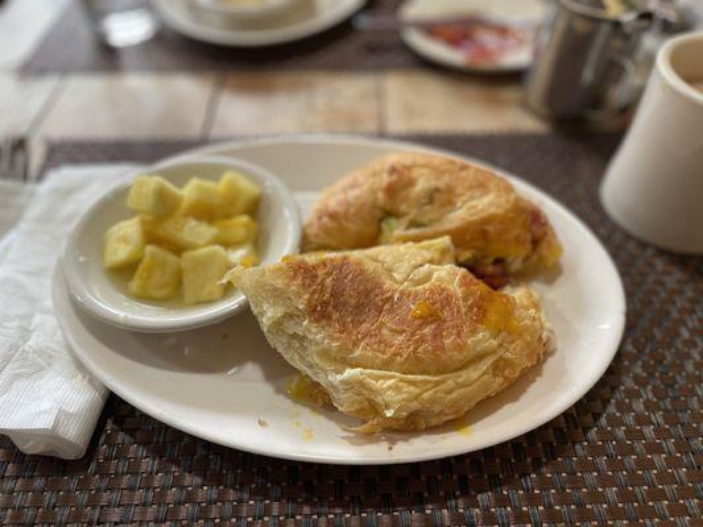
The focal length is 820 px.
farther from camera (the golden brown pastry at (397, 330) vs the croissant sandwich half at (435, 214)): The croissant sandwich half.
the pineapple chunk at (181, 232) depth from viewpoint: 43.4 cm.
camera-to-white plate at (259, 377) distance: 41.5 cm.
distance camera to the small white bowl at (170, 312): 41.9 cm.
more distant of the point at (586, 63) / the point at (388, 357): The point at (586, 63).
the point at (85, 357) distance from lens: 40.6 cm.
